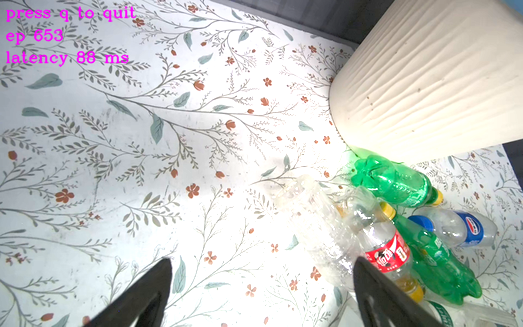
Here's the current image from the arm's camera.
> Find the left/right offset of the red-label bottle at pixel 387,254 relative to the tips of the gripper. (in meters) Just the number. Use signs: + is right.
0.161
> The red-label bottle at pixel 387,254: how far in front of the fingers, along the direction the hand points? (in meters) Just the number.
0.096
